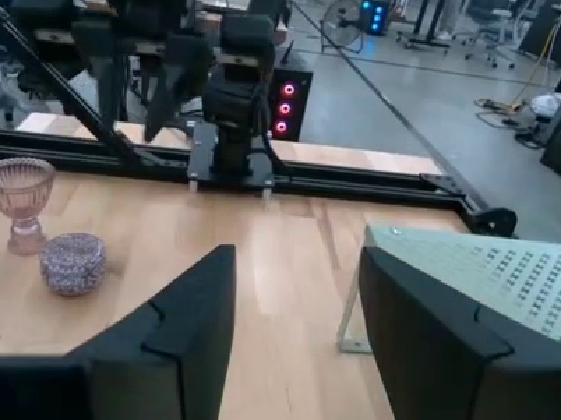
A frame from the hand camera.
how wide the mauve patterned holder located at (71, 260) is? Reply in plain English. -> I'd put it at 5.8 centimetres.
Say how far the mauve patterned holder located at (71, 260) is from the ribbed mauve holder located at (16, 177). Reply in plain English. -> 11.6 centimetres or so.
